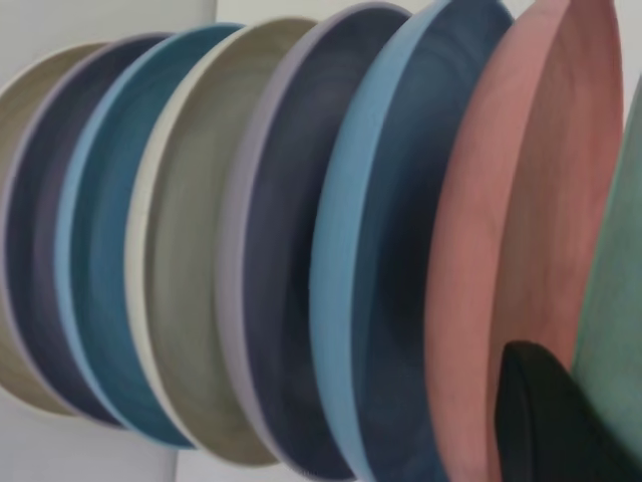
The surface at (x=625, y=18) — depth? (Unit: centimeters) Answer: 31.8
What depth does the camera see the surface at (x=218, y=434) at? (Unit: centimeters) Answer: 23.1
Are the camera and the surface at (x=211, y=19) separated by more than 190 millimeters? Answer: yes
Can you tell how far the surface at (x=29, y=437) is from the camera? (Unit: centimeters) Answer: 42.6
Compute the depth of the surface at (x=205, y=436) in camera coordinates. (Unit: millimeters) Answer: 226
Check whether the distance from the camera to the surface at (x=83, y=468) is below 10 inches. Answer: no
